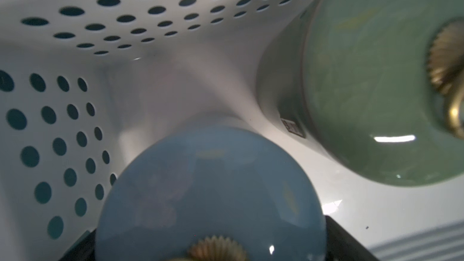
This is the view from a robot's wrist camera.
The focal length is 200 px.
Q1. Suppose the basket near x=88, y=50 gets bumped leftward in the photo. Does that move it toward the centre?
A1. No

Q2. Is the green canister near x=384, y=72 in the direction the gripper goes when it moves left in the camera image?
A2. No

